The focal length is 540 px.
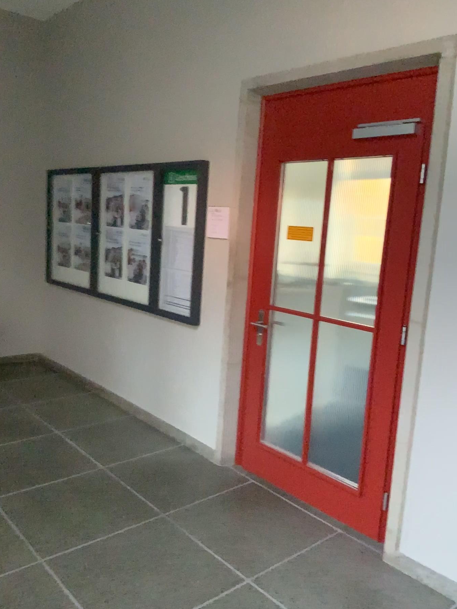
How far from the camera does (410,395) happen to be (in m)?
2.56

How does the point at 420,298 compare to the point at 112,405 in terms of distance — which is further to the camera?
the point at 112,405

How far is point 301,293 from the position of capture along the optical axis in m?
4.10

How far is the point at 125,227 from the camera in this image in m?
4.37

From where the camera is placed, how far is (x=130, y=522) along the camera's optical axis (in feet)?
9.40

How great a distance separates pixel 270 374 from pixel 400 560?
4.37 ft

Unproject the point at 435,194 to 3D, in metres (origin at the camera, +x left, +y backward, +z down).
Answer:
(-0.92, -2.39, -0.49)

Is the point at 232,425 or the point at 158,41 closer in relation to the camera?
the point at 232,425

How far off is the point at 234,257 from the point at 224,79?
3.76ft

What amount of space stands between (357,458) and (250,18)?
2637 mm

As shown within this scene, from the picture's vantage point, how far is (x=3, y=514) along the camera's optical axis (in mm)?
2791

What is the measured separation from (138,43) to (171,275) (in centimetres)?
184

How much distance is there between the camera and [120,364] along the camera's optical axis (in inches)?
179

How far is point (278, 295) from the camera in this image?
4.17m

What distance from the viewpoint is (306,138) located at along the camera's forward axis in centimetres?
307

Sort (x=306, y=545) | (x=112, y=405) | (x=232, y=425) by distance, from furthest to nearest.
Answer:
(x=112, y=405)
(x=232, y=425)
(x=306, y=545)

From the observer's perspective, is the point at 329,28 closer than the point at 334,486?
Yes

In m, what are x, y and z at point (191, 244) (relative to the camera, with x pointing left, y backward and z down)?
(0.25, -3.72, -0.41)

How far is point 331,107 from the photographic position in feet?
9.66

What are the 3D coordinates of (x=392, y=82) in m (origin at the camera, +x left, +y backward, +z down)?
(-0.80, -2.63, -1.08)

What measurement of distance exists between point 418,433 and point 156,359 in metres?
2.18

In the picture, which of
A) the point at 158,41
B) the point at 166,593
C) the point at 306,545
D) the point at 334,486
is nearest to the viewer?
the point at 166,593

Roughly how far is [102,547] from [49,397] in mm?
2191
